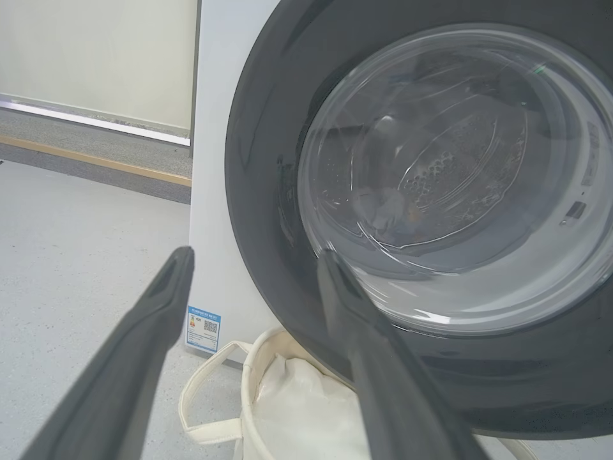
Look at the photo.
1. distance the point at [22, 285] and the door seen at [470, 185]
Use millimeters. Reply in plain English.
About 807 millimetres.
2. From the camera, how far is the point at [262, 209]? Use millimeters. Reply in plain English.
The point at [262, 209] sits about 379 millimetres away.
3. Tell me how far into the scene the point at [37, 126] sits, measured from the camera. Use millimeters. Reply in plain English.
Estimated at 985 millimetres.
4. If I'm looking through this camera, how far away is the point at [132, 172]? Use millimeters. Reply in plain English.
The point at [132, 172] sits about 911 millimetres away.
